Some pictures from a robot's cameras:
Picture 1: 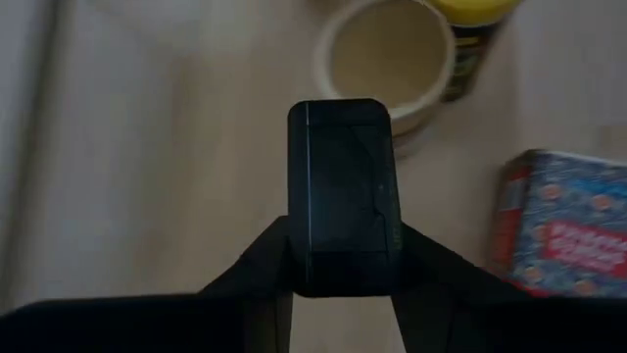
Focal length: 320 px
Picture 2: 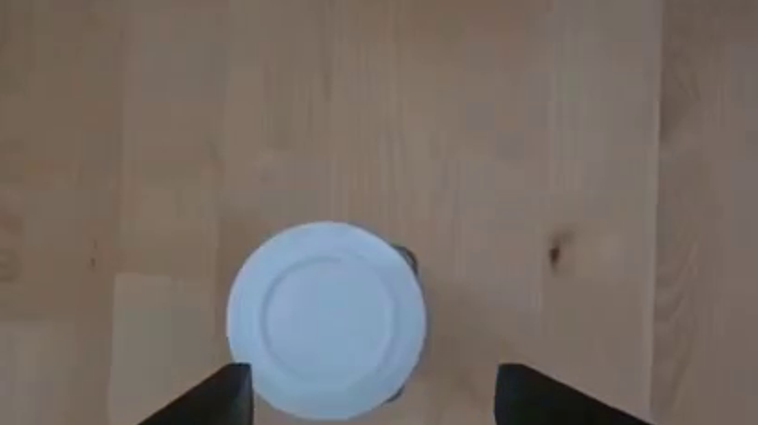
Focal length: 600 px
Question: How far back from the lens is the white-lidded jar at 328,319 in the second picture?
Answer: 0.130 m

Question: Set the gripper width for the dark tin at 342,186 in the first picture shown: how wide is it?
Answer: 0.030 m

